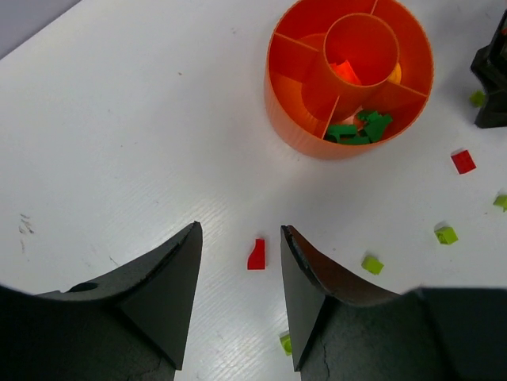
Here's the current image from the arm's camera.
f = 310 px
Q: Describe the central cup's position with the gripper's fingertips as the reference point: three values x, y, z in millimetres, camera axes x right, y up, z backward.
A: (106, 151, -136)
